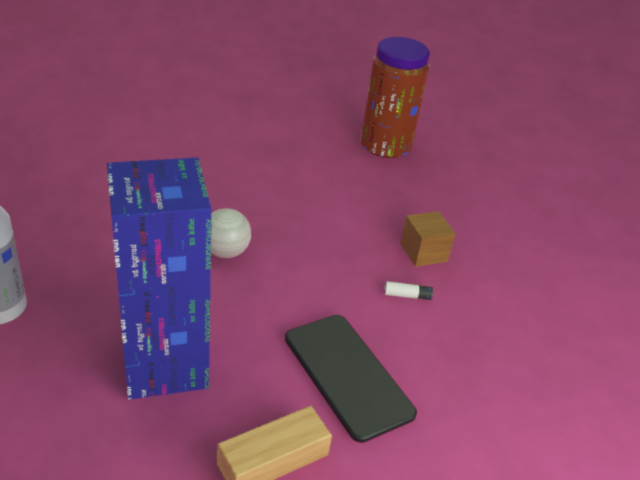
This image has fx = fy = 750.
[request] So how far away from us is the ball at (229, 233) in this picture? Reply in plain English.
[reply] Looks like 30.8 inches.
[request] What is the distance between the box at (162, 273) and the jar at (394, 96), measured point to point? Reply in plain English.
[reply] Approximately 18.7 inches.
[request] Distance from camera: which is greater, the box at (162, 273) or the cube at (427, 238)? Reply in plain English.
[reply] The cube is farther.
[request] Tell me how far into the scene the jar at (394, 96) sits, measured from the camera. Reply in plain English.
[reply] Maybe 37.2 inches.
